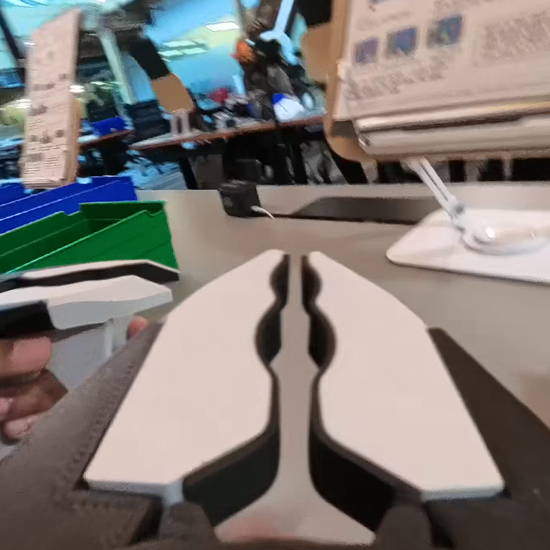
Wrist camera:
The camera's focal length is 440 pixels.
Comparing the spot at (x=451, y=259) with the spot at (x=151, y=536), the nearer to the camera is the spot at (x=151, y=536).
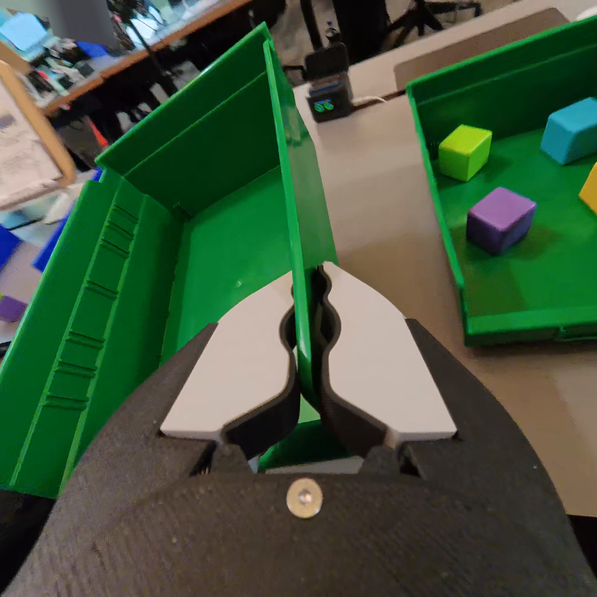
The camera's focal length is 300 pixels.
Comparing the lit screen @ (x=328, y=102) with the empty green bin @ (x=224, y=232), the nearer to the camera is the empty green bin.
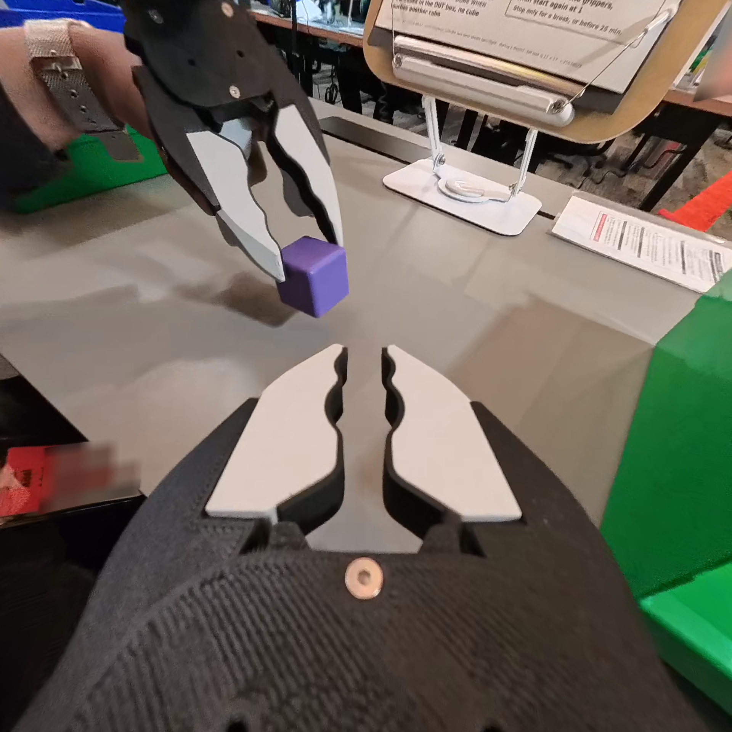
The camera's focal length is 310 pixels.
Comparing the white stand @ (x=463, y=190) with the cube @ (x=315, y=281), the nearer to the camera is the cube.
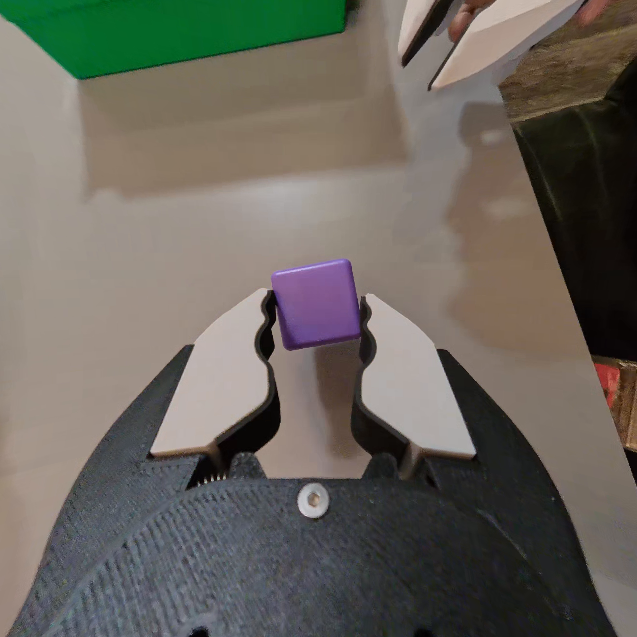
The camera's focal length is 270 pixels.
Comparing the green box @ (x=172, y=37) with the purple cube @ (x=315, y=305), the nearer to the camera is the purple cube.
